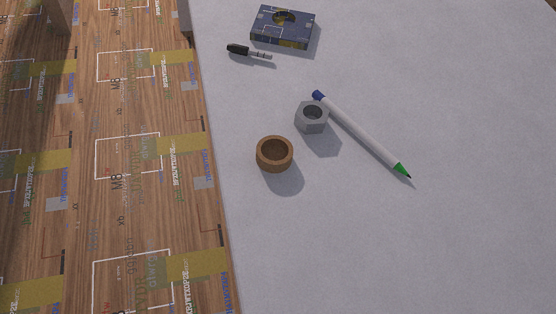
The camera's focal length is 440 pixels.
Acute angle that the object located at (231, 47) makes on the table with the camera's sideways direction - 15°
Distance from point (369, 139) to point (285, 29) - 18.7 centimeters
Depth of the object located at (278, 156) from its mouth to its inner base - 1.1 centimeters
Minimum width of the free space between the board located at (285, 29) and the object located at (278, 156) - 15.1 centimeters
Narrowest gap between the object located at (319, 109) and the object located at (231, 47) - 8.3 centimeters
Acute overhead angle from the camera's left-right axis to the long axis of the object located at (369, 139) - 51°
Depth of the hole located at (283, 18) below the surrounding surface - 0.7 centimeters
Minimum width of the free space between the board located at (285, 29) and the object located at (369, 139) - 7.4 centimeters
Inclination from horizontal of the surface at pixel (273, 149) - 0°
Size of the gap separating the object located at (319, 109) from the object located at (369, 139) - 0.8 centimeters
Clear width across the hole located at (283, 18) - 3.0 centimeters
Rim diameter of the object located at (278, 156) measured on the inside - 2.7 centimeters
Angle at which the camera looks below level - 54°
